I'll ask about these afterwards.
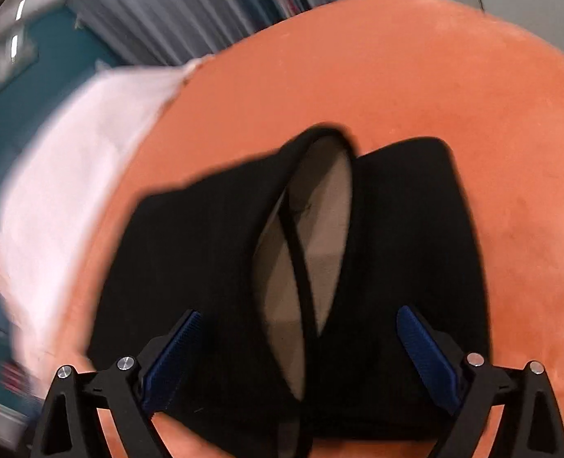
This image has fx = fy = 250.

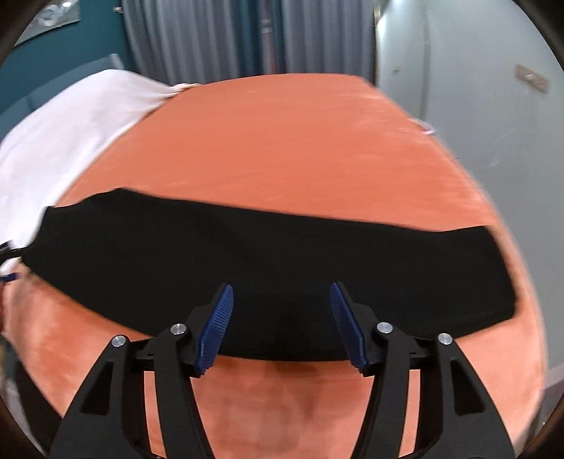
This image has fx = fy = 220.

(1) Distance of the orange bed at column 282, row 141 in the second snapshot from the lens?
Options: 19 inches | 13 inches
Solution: 19 inches
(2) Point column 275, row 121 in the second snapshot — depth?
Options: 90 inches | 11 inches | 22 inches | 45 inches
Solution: 22 inches
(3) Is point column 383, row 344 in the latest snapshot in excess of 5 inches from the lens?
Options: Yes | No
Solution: No
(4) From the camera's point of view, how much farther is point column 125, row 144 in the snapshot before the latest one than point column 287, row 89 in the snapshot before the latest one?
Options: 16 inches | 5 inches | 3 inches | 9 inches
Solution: 16 inches
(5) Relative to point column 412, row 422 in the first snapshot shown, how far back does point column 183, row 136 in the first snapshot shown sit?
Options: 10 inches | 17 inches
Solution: 17 inches
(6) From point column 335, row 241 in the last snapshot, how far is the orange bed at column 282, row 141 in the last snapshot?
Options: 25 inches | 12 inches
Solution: 12 inches
